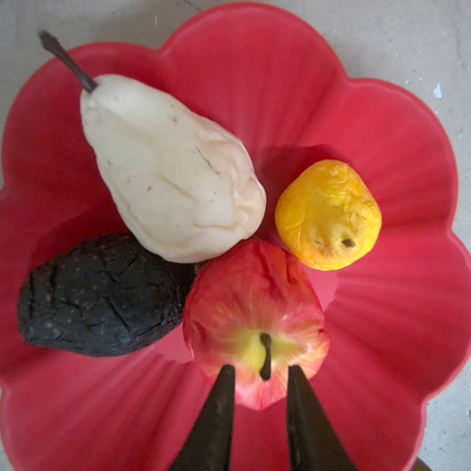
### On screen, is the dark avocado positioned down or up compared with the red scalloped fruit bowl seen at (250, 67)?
Down.

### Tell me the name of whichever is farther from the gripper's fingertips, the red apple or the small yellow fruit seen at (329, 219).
The small yellow fruit.

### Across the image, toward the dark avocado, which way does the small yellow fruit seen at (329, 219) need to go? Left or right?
Left.

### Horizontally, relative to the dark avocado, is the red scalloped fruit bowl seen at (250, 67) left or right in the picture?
Right.

